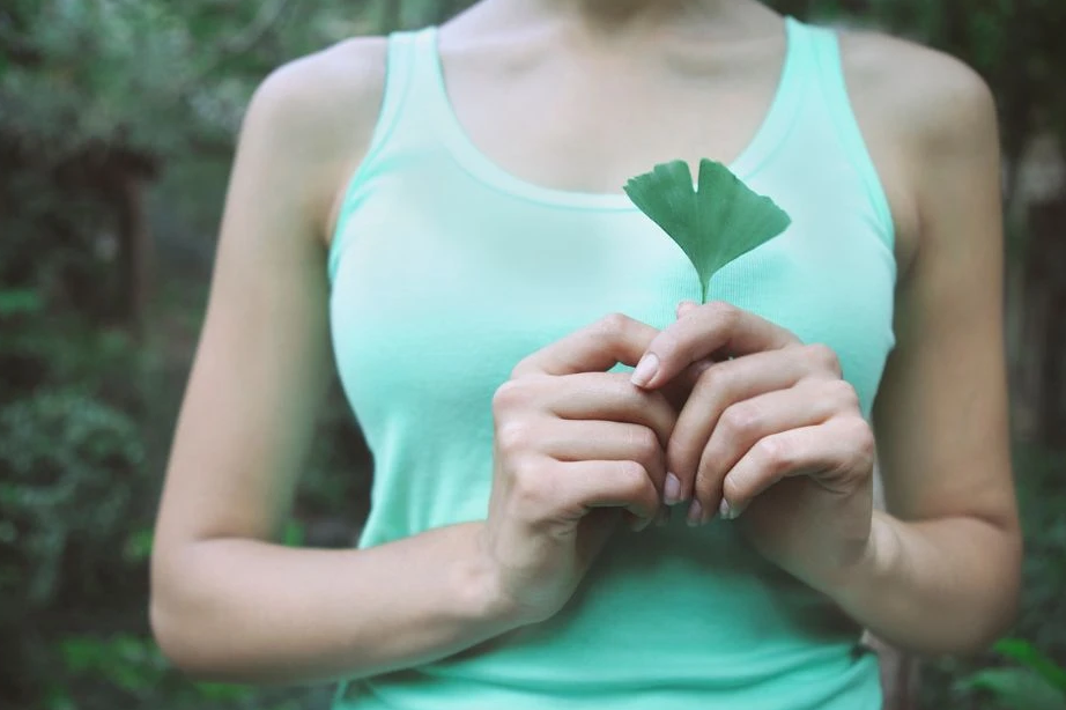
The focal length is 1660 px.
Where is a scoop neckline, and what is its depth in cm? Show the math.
Position in the image: (614, 200)
Opposite edges: (448, 146), (791, 117)
Span in pixels = sqrt((791 - 448)**2 + (146 - 117)**2) = 344 px
Actual span ~ 16.0 cm
Depth = focal length * actual span / span in pixels = 1660 * 16.0 / 344 = 77.2 cm
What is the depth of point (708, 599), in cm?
75.8
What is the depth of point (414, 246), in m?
0.761
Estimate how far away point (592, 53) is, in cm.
81.4
